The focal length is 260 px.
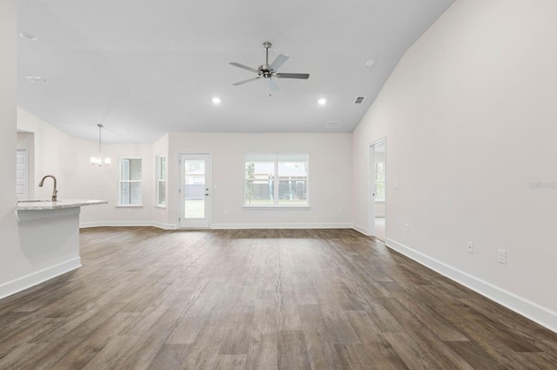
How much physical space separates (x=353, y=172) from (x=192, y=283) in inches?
204

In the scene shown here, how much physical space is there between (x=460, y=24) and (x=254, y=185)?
17.3 ft

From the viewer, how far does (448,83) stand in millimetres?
3307

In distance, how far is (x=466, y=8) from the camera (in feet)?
9.86

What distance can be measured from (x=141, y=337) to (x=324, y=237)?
14.5 feet

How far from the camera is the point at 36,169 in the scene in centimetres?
615

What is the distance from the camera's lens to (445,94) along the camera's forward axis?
337cm

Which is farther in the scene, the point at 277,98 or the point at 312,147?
the point at 312,147

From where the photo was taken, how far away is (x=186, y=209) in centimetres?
701

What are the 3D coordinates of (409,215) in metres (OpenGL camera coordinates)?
(2.11, -0.48, -4.20)

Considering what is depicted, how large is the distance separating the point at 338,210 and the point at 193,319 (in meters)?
5.43

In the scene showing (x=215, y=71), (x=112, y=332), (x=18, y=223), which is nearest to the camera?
(x=112, y=332)

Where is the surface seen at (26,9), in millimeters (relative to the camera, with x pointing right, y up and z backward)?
(-3182, 2226, -3294)

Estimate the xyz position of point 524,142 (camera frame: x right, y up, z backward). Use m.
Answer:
(2.18, 0.38, -2.32)

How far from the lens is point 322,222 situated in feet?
23.2

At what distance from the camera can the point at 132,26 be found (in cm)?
361

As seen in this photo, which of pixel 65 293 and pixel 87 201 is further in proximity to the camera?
pixel 87 201

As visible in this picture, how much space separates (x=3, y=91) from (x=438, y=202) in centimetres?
520

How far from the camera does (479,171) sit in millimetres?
2813

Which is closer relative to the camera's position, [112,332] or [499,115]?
[112,332]

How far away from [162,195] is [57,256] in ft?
14.1

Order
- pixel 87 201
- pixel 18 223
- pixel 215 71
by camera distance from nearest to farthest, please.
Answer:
pixel 18 223, pixel 87 201, pixel 215 71

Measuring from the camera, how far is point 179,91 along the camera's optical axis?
204 inches
